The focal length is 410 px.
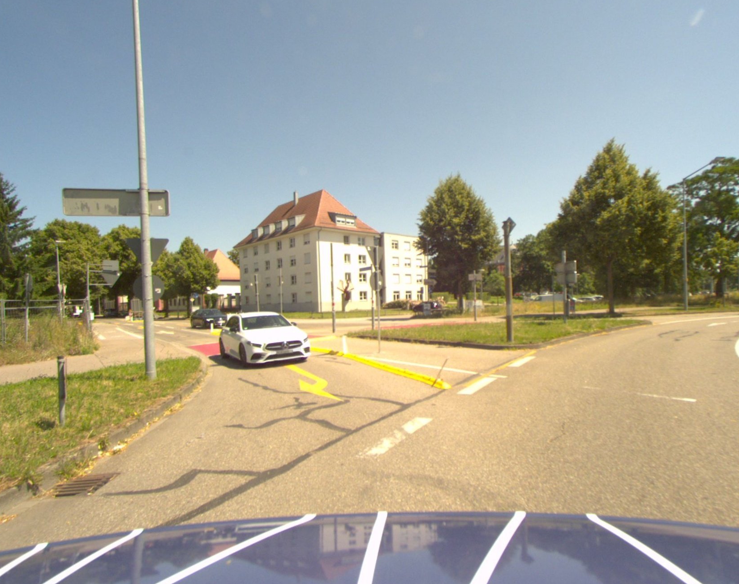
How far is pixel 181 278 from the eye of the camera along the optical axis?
189 feet

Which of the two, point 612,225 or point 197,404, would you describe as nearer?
point 197,404

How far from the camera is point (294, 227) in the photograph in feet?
203

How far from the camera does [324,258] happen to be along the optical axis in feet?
183

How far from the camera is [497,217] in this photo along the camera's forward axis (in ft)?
106

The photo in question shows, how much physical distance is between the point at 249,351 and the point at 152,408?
3.88 meters

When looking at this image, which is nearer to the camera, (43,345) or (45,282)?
(43,345)

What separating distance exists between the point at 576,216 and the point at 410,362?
976 inches

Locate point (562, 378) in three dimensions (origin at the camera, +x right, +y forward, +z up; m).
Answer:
(3.54, 7.29, -1.59)

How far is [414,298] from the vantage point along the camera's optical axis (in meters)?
56.7

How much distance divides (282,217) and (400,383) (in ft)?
214

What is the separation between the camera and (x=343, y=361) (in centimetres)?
1156

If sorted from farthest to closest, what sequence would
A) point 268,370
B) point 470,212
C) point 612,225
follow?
point 470,212 → point 612,225 → point 268,370

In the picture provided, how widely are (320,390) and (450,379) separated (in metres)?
2.53

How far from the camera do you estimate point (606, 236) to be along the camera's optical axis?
2630cm

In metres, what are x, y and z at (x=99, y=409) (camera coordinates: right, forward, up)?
(-4.26, 6.53, -1.86)

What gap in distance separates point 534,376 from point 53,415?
7988mm

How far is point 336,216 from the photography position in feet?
192

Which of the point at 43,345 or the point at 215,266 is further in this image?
the point at 215,266

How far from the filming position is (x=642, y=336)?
13.4 metres

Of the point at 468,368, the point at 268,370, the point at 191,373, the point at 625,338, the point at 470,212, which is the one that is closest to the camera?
the point at 468,368

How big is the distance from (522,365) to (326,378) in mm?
4415

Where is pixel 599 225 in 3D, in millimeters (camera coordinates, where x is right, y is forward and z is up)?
(15664, 27353, 4479)
